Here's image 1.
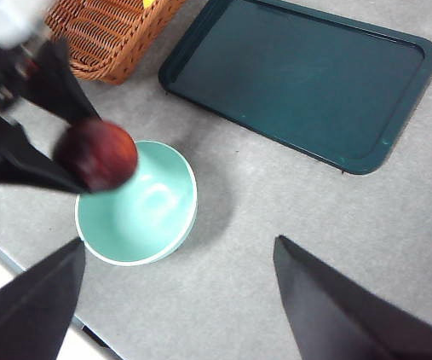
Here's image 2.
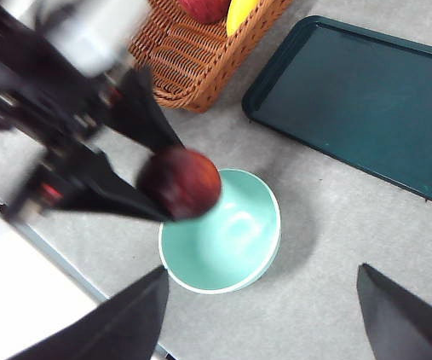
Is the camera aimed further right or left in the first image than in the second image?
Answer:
Right.
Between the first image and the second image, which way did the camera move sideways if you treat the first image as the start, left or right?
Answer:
Left.
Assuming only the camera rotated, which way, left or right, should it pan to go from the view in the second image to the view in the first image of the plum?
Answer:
Right.
